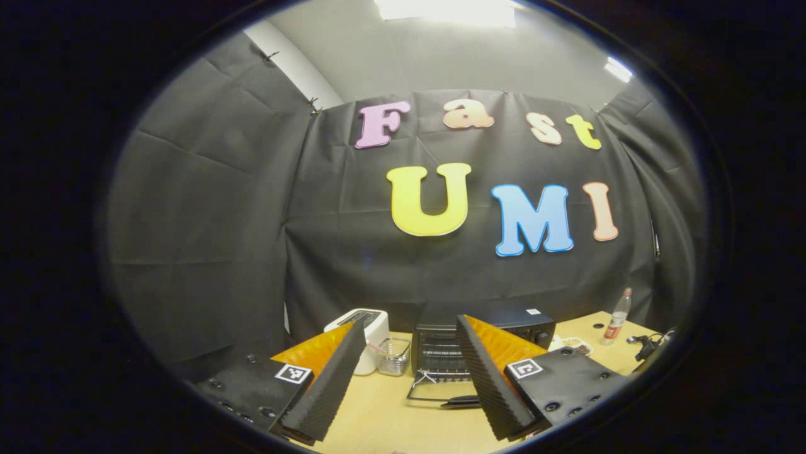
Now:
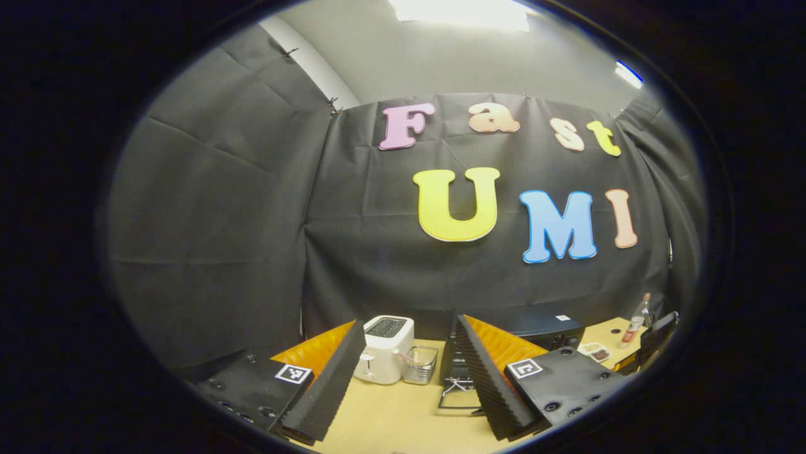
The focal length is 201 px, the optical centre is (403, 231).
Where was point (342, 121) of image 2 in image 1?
[321, 121]
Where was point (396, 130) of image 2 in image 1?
[372, 129]
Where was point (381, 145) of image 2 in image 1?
[357, 144]
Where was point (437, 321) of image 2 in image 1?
[410, 314]
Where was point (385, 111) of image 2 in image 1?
[362, 110]
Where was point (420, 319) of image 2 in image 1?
[394, 312]
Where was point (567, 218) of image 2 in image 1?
[541, 211]
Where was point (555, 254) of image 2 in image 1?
[528, 247]
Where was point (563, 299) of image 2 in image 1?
[539, 292]
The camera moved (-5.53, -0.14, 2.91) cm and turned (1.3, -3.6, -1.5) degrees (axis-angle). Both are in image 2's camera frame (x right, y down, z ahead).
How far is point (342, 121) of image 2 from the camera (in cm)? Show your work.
Match in image 1: (321, 121)
Lens distortion: too large to triangulate
Depth ≈ 107.5 cm
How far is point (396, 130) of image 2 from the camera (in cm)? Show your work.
Match in image 1: (372, 129)
Lens distortion: too large to triangulate
Depth ≈ 96.8 cm
